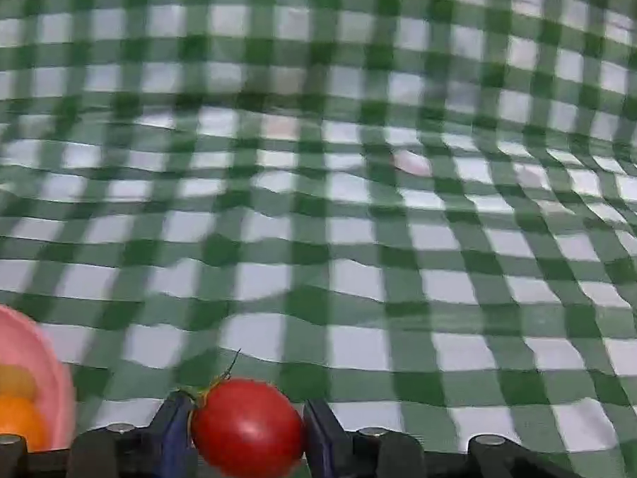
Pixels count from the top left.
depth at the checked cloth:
50 centimetres
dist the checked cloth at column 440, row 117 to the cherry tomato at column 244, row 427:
47 centimetres
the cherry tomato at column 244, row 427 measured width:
3 centimetres
